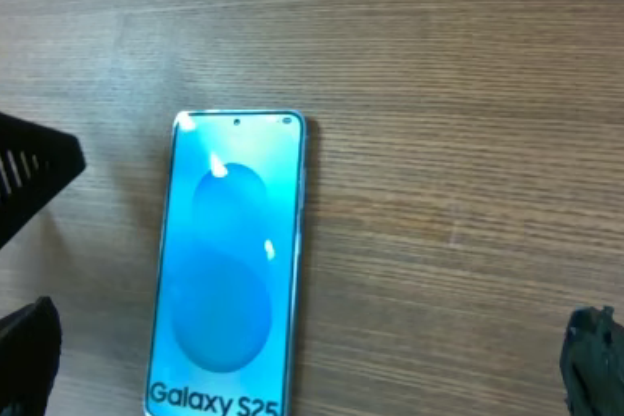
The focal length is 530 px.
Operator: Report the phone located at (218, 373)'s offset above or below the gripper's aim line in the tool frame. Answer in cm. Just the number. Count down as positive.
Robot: 11.9
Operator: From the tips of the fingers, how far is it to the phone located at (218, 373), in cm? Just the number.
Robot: 15.9
